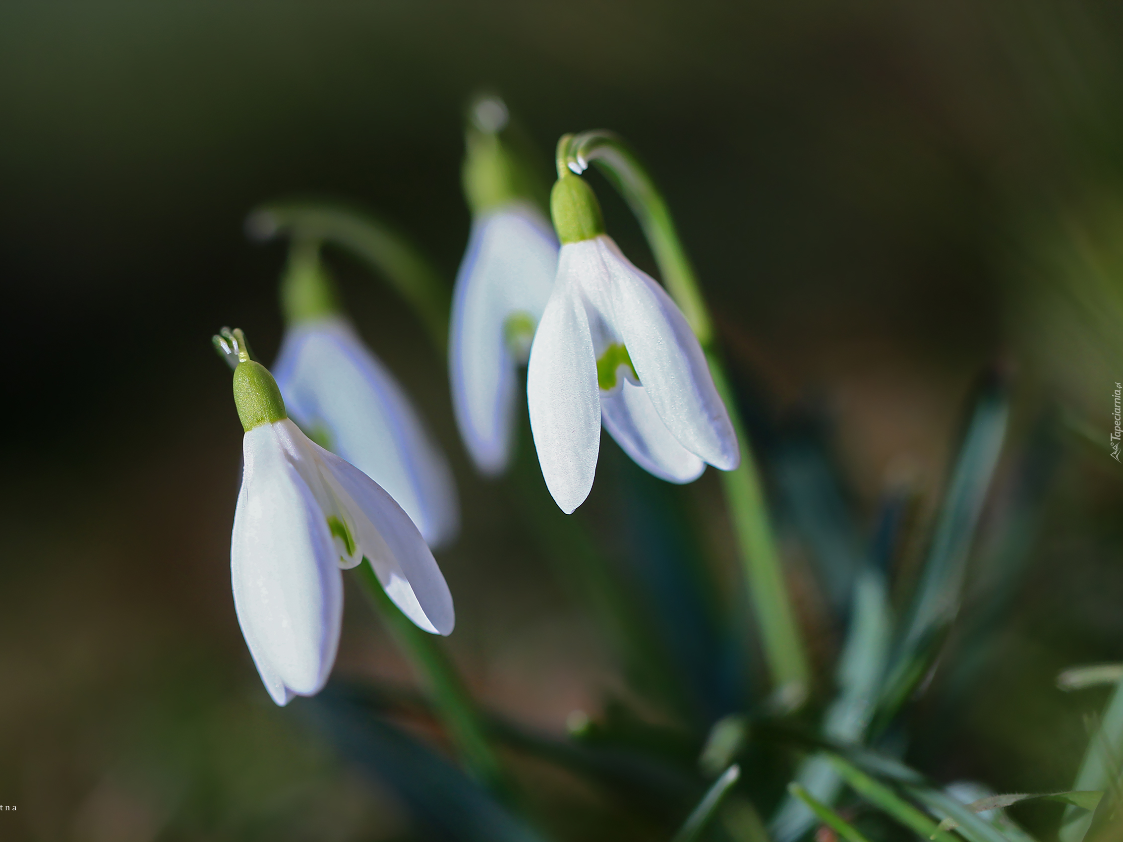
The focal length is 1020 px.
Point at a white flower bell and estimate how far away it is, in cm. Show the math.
Position in the image: (311, 543)
Edges: (240, 332), (324, 683)
Size in pixels = √((324 − 240)² + (683 − 332)²) = 361 px
True size ≈ 2.5 cm
Distance from the camera = focal length × true size ÷ size in pixels = 1020 × 2.5 ÷ 361 = 7.1 cm
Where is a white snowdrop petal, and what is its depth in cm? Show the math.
Position in the image: (283, 571)
Edges: (263, 427), (301, 693)
Size in pixels = √((301 − 263)² + (693 − 427)²) = 269 px
True size ≈ 1.8 cm
Distance from the camera = focal length × true size ÷ size in pixels = 1020 × 1.8 ÷ 269 = 6.8 cm
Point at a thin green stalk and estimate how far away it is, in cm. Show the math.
Position in the image: (745, 475)
Edges: (613, 135), (806, 693)
Size in pixels = √((806 − 613)² + (693 − 135)²) = 590 px
True size ≈ 5.3 cm
Distance from the camera = focal length × true size ÷ size in pixels = 1020 × 5.3 ÷ 590 = 9.2 cm
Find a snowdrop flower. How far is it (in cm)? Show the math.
Position in the image: (495, 291)
Edges: (487, 473), (500, 100)
Size in pixels = √((500 − 487)² + (473 − 100)²) = 373 px
True size ≈ 3.5 cm
Distance from the camera = focal length × true size ÷ size in pixels = 1020 × 3.5 ÷ 373 = 9.6 cm
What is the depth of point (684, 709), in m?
0.12
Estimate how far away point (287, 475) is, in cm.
7.2
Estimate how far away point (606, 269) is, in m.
0.08
